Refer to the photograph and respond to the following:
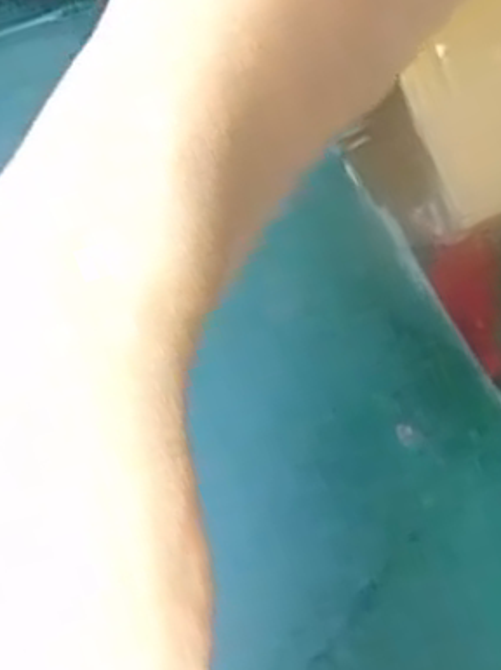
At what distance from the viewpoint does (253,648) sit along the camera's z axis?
1.194ft

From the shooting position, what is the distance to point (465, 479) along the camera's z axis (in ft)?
1.274

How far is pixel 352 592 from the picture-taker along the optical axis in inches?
14.66

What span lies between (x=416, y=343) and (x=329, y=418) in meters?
0.040

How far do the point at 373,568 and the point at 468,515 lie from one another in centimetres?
3.5

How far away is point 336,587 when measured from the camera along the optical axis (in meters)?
0.373

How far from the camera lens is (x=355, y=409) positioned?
15.56 inches

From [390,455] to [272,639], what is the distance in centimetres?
7.0

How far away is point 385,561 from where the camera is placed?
14.83 inches

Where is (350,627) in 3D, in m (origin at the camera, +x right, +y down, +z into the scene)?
(0.030, 0.088, 0.368)

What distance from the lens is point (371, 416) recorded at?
395mm

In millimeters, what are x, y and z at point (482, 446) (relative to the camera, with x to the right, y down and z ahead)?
(74, 36, 393)

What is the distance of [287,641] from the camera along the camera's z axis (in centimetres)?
36.6

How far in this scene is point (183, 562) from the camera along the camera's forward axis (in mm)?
169

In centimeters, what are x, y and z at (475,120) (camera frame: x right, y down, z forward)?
(8.8, -8.3, 48.9)
